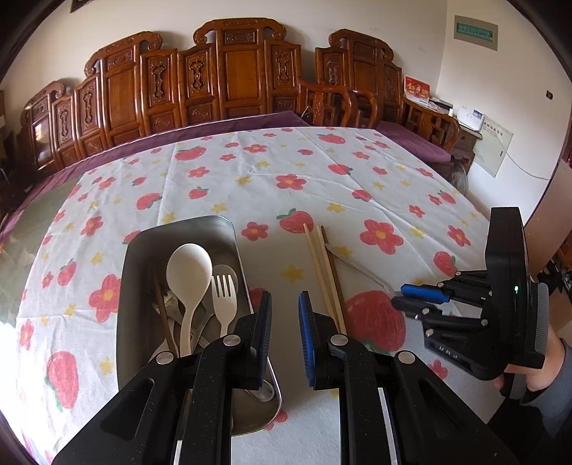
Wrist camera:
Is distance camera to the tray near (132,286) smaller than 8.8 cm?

No

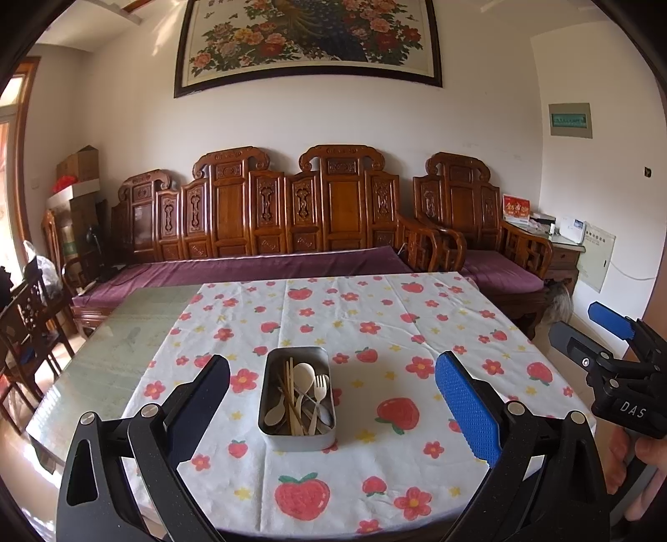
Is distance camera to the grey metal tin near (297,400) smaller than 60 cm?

Yes

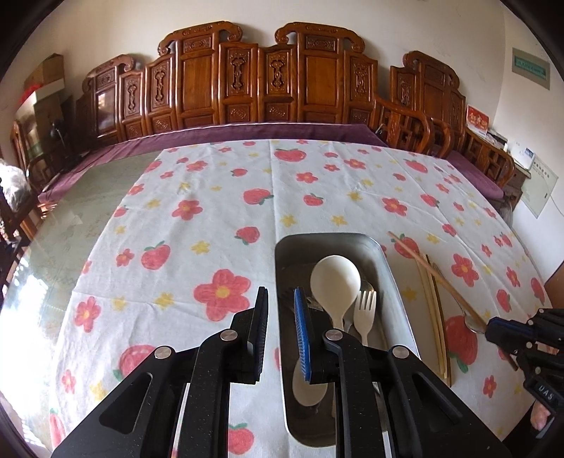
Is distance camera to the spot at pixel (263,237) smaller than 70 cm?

Yes

